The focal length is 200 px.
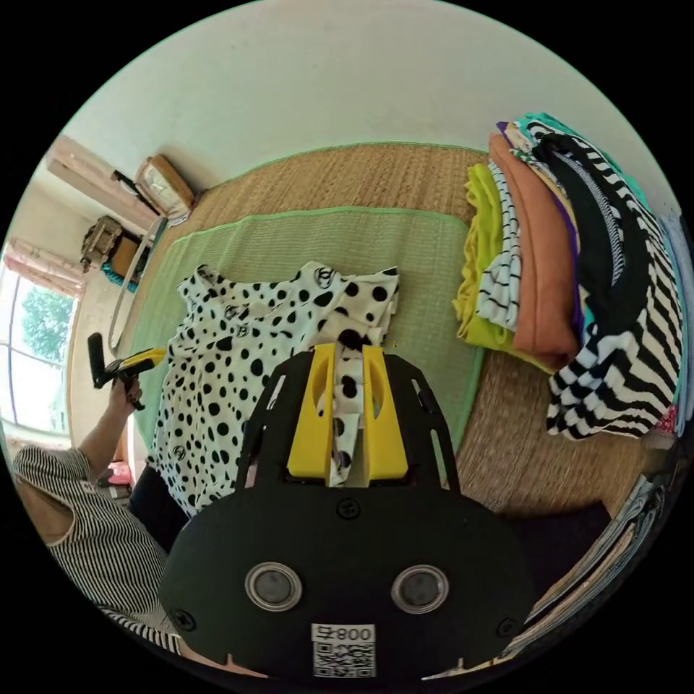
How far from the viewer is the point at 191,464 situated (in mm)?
327

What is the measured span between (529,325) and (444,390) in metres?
0.121

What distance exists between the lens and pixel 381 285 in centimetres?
24.8

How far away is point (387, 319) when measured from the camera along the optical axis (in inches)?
9.94

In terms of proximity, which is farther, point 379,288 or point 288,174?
point 288,174

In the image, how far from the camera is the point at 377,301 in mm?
250

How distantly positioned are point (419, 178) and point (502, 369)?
1.183 feet

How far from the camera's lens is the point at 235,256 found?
1.300 feet

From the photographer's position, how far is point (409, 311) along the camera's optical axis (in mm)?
253

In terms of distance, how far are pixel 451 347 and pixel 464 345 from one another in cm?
1.7

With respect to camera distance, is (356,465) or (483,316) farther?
(356,465)

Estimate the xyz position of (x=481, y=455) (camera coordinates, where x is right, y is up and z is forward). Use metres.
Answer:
(0.162, -0.123, 0.195)

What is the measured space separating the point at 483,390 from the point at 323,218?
38.2 cm

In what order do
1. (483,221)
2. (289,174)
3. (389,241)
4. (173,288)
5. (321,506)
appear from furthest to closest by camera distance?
(173,288) > (289,174) > (389,241) > (483,221) > (321,506)

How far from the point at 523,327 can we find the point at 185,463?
2.026ft

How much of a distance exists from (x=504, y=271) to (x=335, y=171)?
1.385 ft

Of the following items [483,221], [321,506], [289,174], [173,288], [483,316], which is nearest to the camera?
[321,506]

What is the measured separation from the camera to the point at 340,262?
0.300 m

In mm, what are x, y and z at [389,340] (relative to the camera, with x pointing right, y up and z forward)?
(53, 17, 255)

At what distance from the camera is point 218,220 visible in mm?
481

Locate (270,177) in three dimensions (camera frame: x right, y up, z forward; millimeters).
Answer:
(-226, 508, 431)

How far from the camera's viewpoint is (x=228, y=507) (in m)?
0.042

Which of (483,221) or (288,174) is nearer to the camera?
(483,221)
